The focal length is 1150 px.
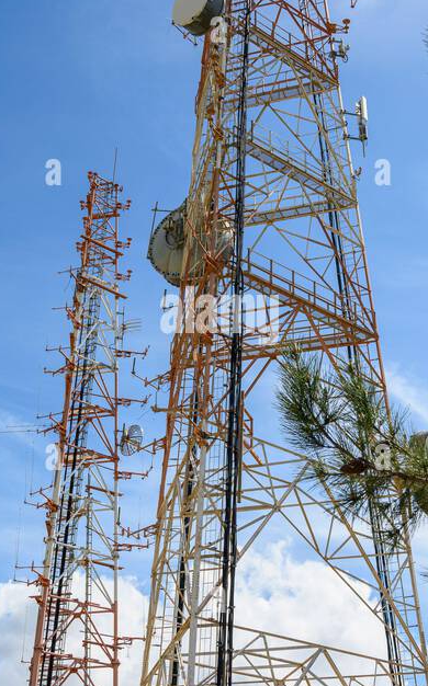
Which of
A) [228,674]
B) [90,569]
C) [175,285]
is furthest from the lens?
[90,569]

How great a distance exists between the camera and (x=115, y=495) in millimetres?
36888

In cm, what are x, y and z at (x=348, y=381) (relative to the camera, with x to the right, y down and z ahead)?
(107, 31, 911)

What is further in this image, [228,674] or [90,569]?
[90,569]

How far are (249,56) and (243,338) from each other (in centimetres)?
689

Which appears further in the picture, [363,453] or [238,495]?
[238,495]

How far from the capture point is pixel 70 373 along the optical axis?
128 ft

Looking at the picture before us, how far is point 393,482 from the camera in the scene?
29.2 feet

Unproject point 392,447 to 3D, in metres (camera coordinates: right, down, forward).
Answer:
(1.37, 0.81, 8.83)

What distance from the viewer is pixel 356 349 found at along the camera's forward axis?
76.2 feet

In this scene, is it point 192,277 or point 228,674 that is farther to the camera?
point 192,277

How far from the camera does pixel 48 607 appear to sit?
34.9 meters

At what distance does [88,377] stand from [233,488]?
62.4ft

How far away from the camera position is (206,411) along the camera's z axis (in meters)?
22.2

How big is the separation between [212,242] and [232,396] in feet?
12.0

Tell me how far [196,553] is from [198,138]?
9692 millimetres

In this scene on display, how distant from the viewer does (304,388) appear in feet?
29.0

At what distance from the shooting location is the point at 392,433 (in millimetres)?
8856

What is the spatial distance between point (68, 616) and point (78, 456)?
5.26 metres

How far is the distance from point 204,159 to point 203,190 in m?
0.81

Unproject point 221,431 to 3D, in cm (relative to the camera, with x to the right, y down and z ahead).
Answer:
(14, 170, 2197)

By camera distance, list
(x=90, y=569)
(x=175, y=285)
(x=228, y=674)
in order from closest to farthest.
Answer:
1. (x=228, y=674)
2. (x=175, y=285)
3. (x=90, y=569)

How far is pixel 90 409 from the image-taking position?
126ft
